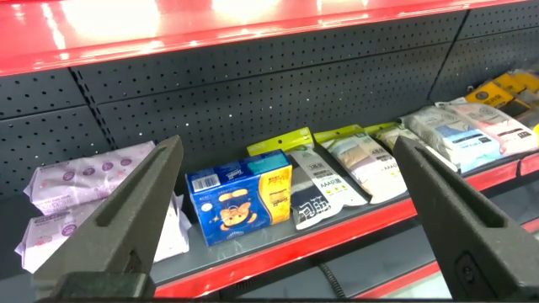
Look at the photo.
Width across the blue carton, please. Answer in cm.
15.7 centimeters
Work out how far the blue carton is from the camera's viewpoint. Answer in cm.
43.2 centimeters
